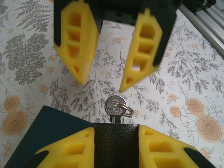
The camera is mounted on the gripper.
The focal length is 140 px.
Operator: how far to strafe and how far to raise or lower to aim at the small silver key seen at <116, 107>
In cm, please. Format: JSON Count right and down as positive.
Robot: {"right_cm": 0.1, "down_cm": -1.2}
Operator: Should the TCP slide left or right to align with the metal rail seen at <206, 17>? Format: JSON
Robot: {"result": "right"}
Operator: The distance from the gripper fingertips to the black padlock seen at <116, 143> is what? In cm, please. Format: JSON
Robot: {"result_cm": 0.9}
